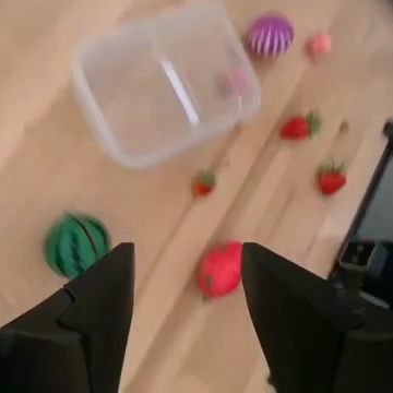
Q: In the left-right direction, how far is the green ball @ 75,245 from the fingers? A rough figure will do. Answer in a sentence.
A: The left/right displacement of the green ball @ 75,245 relative to the tool tip is 9 cm left.
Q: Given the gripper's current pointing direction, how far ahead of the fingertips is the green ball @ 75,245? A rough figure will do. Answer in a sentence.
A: The forward offset of the green ball @ 75,245 from the gripper's fingertips along the tool axis is 19 cm.
